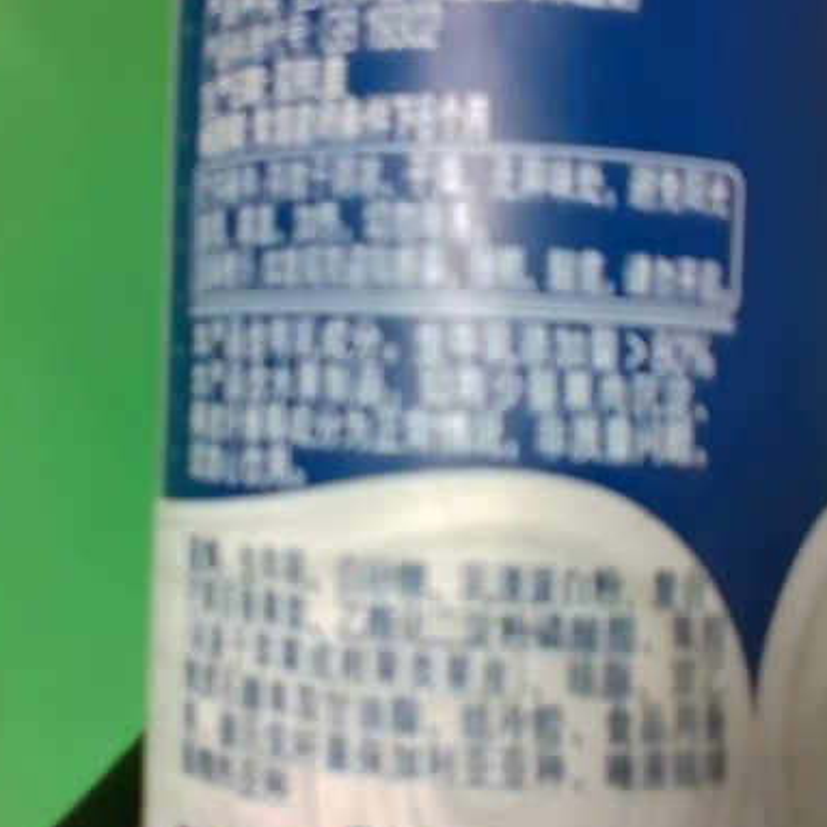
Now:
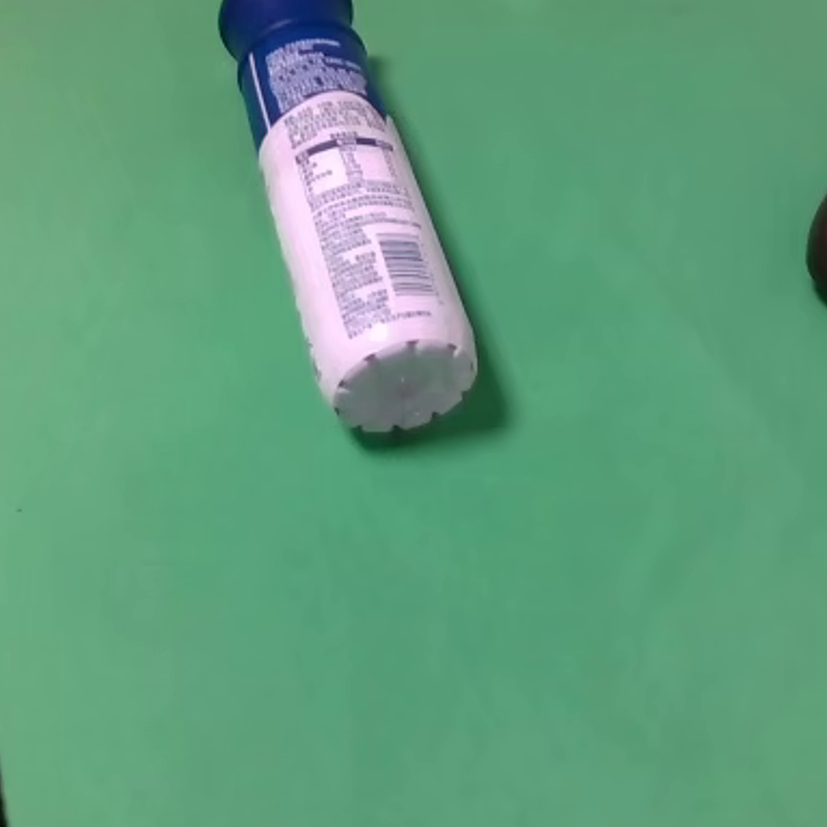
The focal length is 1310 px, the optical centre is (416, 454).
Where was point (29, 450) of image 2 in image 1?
out of view
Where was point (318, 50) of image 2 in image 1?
out of view
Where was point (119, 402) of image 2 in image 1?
out of view
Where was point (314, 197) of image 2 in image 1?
out of view
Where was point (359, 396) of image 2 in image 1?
out of view
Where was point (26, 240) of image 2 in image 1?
out of view
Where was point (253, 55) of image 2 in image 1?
out of view
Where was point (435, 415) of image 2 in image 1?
out of view
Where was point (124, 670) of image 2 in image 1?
out of view
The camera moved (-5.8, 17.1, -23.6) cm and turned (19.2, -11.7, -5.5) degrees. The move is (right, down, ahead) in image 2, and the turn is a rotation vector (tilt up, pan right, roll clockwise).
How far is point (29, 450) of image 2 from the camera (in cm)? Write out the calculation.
Match in image 1: out of view, so can't triangulate
Estimated depth: about 38.5 cm
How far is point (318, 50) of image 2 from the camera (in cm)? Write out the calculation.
Match in image 1: out of view, so can't triangulate
Estimated depth: about 40.6 cm
